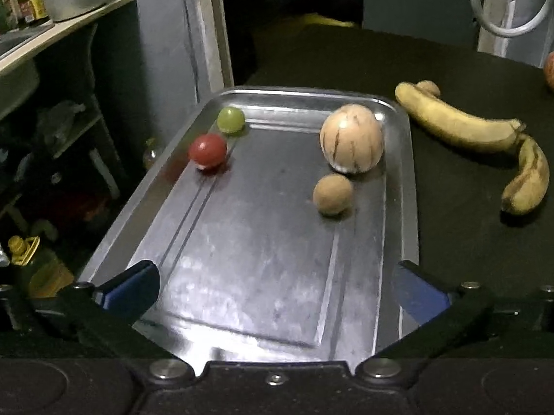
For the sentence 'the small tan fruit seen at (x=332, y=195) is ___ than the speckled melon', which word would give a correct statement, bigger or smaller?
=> Smaller
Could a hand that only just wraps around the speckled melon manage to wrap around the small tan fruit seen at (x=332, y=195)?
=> Yes
